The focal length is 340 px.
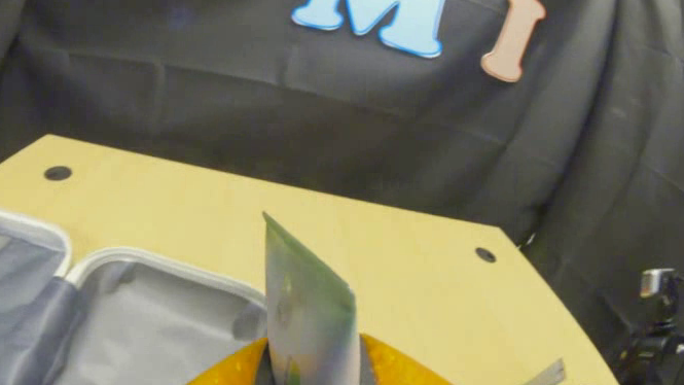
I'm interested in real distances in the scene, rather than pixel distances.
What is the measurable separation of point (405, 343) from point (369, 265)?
0.179 meters

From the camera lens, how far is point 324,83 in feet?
2.707

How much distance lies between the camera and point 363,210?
72.7 cm

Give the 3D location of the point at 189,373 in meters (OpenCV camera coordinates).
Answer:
(-0.146, 0.204, 0.254)

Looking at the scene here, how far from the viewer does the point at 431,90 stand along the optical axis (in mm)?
872

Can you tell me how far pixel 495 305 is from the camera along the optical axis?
0.532 metres

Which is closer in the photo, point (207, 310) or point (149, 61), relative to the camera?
point (207, 310)

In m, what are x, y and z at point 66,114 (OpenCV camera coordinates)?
(-0.831, -0.271, 0.714)

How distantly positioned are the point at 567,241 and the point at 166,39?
131.7cm

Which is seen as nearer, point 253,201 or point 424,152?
point 253,201

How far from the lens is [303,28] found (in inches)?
29.40

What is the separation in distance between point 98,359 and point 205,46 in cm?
81.2

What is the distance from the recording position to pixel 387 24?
0.769m

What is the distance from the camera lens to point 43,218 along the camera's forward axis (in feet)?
1.149

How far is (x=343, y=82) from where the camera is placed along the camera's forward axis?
83.1 cm

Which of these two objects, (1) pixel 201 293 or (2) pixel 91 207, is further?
(2) pixel 91 207

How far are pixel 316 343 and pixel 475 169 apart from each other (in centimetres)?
94.2
